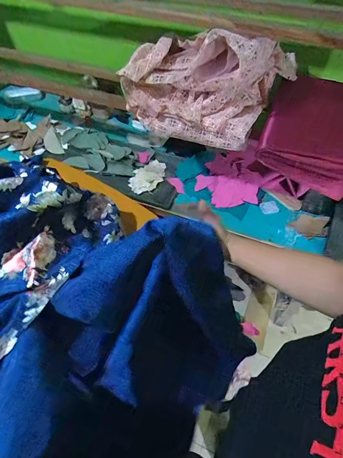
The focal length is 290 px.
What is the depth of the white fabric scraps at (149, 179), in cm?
97.1
